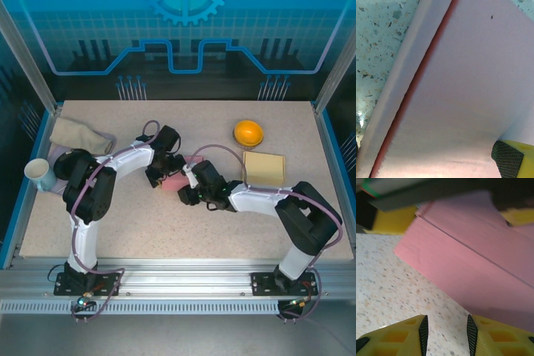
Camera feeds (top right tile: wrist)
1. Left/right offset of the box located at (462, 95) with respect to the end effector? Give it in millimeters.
24mm right
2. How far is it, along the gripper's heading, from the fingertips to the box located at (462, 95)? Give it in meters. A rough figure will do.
0.02m
